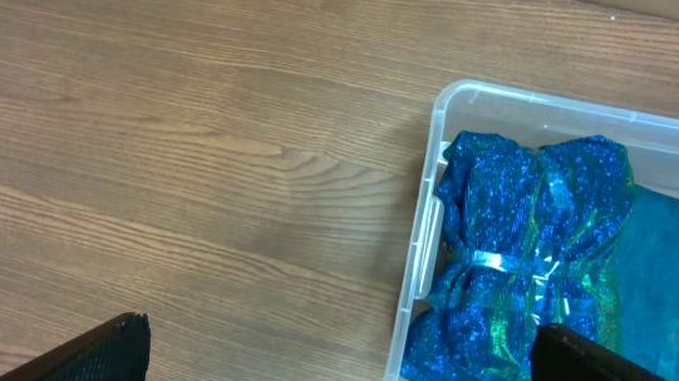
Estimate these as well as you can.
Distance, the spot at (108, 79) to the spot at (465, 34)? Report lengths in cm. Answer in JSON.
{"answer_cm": 42.6}
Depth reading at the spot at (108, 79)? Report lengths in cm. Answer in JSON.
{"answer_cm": 48.9}
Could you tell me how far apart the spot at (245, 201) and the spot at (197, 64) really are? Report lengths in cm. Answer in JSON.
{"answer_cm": 17.5}
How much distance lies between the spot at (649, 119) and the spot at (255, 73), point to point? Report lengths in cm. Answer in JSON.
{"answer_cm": 39.0}
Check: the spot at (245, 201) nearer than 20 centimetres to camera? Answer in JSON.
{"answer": false}
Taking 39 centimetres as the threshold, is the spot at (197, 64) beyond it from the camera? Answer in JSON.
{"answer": true}
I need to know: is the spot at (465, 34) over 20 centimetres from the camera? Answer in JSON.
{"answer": true}
